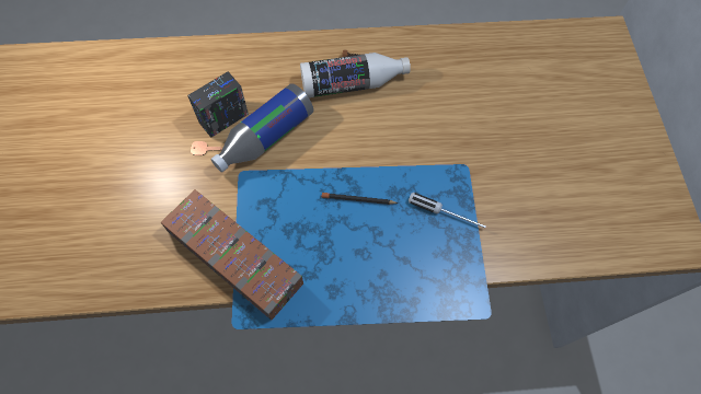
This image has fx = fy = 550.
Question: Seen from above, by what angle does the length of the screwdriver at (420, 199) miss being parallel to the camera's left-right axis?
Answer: around 24°

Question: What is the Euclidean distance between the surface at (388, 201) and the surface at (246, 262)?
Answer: around 0.26 m

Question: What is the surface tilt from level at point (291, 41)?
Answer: around 0°

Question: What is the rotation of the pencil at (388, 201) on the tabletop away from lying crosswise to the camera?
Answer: around 6°

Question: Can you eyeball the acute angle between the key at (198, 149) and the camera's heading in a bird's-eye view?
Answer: around 88°

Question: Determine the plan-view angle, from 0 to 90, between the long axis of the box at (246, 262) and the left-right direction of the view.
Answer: around 39°

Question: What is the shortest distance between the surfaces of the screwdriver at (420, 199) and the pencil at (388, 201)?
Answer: around 0.02 m

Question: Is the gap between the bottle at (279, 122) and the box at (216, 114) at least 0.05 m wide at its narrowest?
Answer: nope

